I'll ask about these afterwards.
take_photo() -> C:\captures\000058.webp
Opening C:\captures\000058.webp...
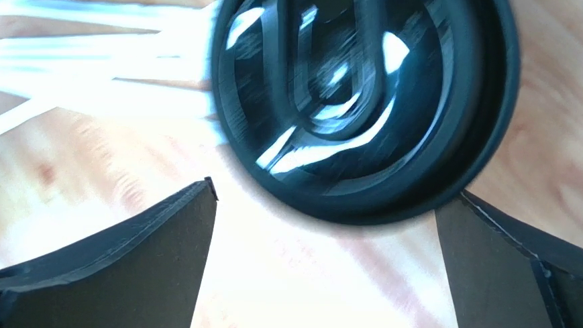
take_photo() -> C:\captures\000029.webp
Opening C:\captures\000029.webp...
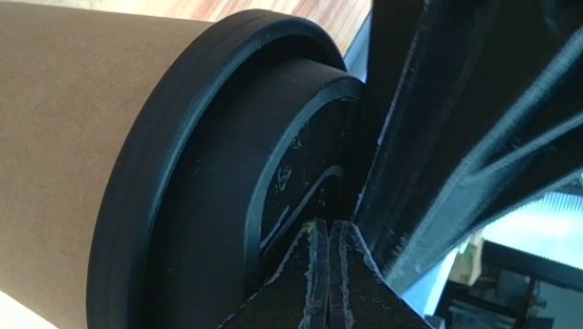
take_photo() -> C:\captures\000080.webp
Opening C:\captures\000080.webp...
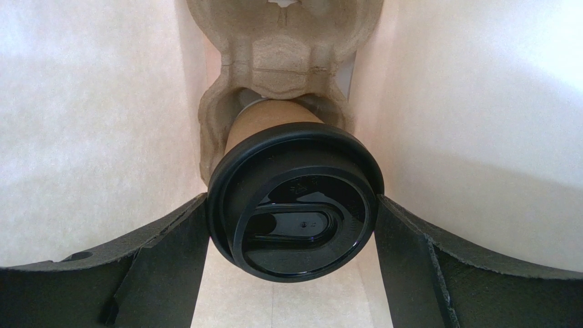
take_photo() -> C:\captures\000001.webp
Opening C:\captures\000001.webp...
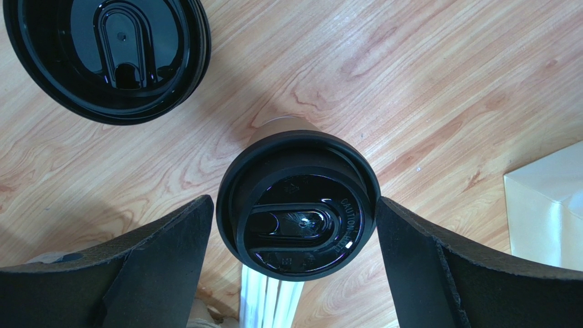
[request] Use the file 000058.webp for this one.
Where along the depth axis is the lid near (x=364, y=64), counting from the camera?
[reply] That's 10.2 cm.
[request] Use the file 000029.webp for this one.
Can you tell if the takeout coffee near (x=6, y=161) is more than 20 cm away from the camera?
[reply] No
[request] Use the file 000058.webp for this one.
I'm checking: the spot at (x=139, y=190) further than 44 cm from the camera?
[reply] No
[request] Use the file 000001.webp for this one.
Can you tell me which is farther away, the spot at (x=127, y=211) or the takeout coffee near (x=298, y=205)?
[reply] The farther one is the spot at (x=127, y=211).
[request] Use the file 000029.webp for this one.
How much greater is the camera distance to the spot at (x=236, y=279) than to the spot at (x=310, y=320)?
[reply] The spot at (x=236, y=279) sits 2.4 cm further back.
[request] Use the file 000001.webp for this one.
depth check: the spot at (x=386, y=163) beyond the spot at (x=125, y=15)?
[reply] Yes
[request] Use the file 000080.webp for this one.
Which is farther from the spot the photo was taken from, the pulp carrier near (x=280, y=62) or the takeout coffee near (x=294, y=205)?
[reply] Looks like the pulp carrier.
